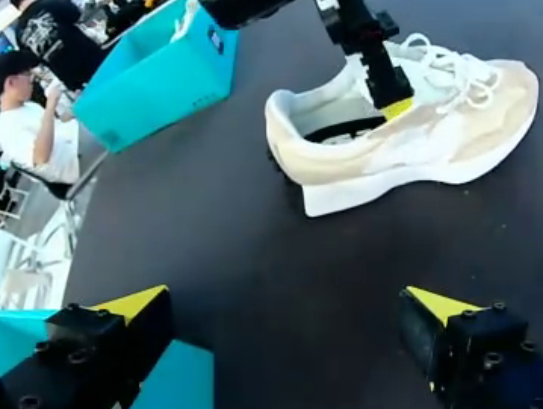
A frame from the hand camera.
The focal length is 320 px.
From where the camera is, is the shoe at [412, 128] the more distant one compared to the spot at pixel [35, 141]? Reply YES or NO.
NO

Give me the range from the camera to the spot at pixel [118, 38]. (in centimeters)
185.0 centimeters

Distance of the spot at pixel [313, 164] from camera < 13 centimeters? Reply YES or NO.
NO

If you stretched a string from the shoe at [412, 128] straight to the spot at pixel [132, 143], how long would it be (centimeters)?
55.2 centimeters

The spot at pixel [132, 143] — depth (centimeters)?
60.8 centimeters

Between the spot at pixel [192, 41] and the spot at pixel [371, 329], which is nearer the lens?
the spot at pixel [371, 329]

